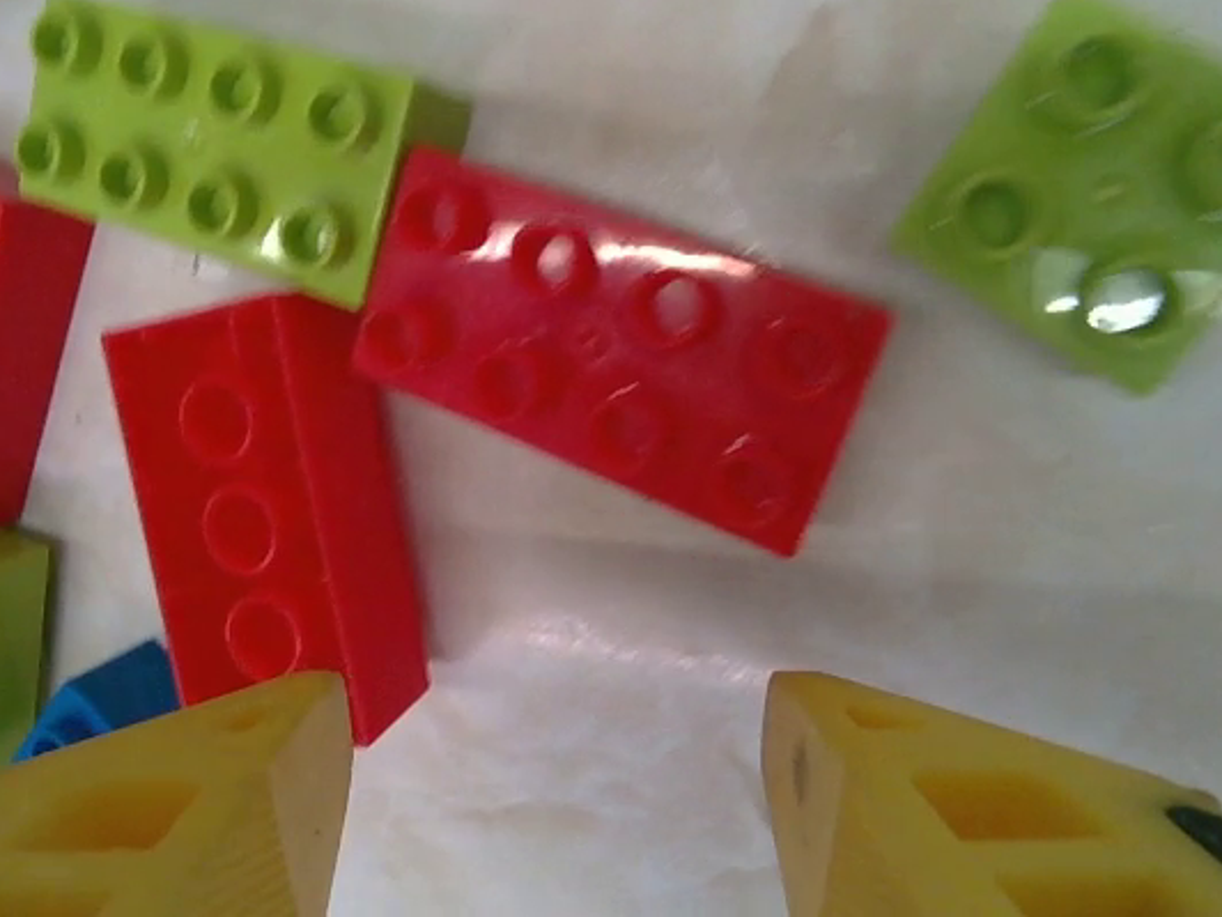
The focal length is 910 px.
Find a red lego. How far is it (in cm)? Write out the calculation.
Pixel: (676, 366)
Edges: (377, 260), (843, 435)
Size in pixels = sqrt((843 - 377)**2 + (435 - 260)**2) = 498 px
Actual size ~ 6.2 cm
Depth = focal length * actual size / size in pixels = 910 * 6.2 / 498 = 11.3 cm
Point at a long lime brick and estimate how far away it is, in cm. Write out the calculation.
Pixel: (233, 145)
Edges: (193, 247), (264, 40)
Size in pixels = sqrt((264 - 193)**2 + (247 - 40)**2) = 219 px
Actual size ~ 3.0 cm
Depth = focal length * actual size / size in pixels = 910 * 3.0 / 219 = 12.5 cm
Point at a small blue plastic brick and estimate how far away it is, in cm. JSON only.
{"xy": [129, 688], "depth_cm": 15.3}
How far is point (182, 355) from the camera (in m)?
0.128
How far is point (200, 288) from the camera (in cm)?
15.3
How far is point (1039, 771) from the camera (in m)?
0.069
